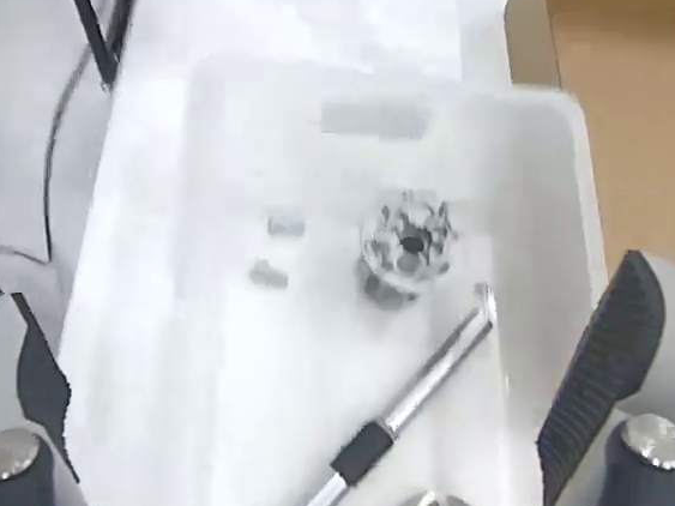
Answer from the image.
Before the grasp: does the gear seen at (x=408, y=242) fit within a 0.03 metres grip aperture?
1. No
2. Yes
1. No
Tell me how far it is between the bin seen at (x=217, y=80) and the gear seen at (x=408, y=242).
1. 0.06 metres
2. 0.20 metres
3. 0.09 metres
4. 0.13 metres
4. 0.13 metres
